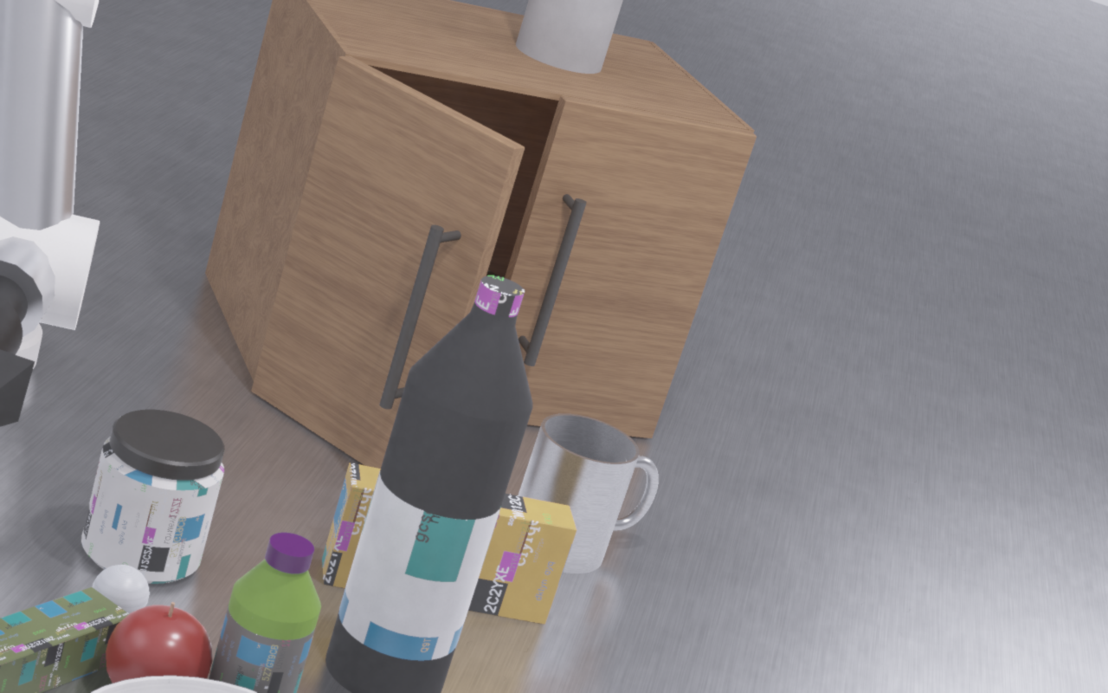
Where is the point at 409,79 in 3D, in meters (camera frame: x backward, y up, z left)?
(-2.020, 0.266, 0.144)

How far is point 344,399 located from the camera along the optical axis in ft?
5.758

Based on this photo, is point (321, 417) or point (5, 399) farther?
point (321, 417)

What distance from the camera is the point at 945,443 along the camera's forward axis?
2.214 metres

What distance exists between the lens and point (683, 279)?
1.913m

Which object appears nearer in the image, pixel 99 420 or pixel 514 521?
pixel 514 521

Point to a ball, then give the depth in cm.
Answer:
(123, 586), 140.6 cm

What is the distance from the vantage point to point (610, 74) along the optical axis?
75.54 inches

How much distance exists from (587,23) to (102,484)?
0.669 meters

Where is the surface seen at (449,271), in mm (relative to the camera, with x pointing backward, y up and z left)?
(-1666, 62, 86)

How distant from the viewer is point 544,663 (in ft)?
5.066

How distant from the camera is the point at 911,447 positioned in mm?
2173

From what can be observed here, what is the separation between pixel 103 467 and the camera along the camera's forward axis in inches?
57.63

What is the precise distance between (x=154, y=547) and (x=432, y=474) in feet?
0.782

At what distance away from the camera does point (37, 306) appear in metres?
1.481

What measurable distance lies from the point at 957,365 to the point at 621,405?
665 millimetres

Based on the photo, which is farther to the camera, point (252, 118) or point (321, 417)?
point (252, 118)

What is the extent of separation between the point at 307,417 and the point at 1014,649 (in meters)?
0.659
